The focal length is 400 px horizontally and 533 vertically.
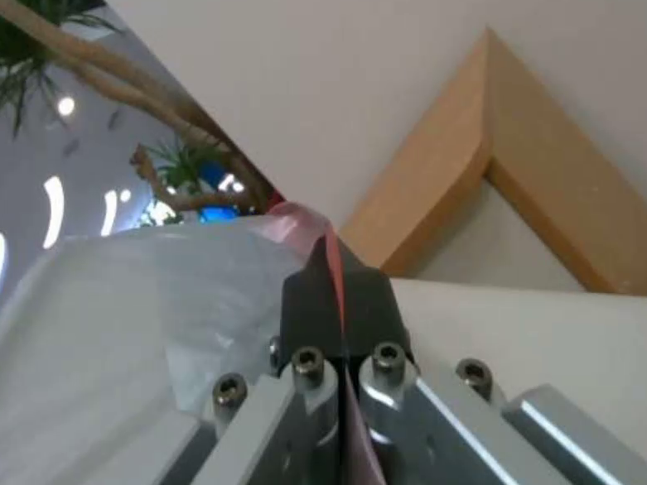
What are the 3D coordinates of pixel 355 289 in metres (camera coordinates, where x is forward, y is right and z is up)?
(0.118, 0.009, -0.010)

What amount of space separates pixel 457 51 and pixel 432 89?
5.7cm

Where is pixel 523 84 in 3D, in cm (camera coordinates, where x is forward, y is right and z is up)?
(51.9, 25.3, 15.1)

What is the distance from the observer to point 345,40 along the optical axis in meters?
0.671

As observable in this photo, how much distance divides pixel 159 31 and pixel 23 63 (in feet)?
3.333

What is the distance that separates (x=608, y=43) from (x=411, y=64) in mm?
267

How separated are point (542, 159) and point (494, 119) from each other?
0.067 metres

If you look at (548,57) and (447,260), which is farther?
(548,57)

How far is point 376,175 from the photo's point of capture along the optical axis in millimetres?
749

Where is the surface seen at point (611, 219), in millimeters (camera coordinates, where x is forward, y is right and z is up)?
(448, 309, 19)

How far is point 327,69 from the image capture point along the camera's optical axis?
0.700 meters

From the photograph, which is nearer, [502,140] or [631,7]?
[502,140]

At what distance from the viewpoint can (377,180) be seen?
0.730m

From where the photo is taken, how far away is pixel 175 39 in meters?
0.774

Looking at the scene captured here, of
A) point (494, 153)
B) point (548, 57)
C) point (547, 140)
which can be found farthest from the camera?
point (548, 57)

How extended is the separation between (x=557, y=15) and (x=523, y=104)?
0.187m

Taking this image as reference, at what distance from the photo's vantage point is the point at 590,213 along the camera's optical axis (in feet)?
1.339

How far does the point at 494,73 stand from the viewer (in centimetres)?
46.2

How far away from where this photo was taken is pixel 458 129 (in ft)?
1.331

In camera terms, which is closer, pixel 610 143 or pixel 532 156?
pixel 532 156

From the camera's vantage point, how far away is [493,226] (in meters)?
0.345

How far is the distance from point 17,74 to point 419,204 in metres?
1.686

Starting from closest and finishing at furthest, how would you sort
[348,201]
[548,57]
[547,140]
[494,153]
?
[494,153] < [547,140] < [548,57] < [348,201]
